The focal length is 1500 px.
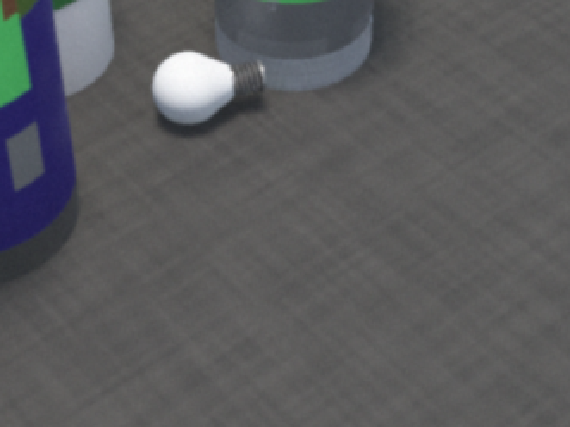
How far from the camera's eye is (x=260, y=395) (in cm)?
45.3

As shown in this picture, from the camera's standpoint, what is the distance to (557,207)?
0.507 meters

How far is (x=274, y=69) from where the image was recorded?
0.542m

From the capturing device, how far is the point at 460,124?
21.05 inches

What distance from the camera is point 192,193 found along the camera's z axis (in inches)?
20.15

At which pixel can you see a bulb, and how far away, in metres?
(202, 85), 0.519 metres

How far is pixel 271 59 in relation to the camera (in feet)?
1.767
